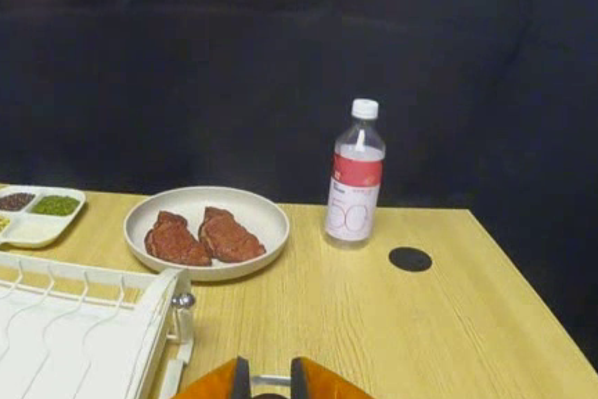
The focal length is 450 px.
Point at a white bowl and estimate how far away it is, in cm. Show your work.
Position in the image: (256, 211)
Opposite edges: (125, 234), (288, 234)
Span in pixels = 288 − 125 = 163 px
True span ≈ 19.3 cm
Distance = focal length × true span / span in pixels = 450 × 19.3 / 163 = 53.3 cm
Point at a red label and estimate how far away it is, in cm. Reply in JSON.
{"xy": [355, 172], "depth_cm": 48.0}
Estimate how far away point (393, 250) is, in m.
0.51
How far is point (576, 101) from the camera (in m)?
0.58
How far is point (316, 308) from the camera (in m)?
0.41
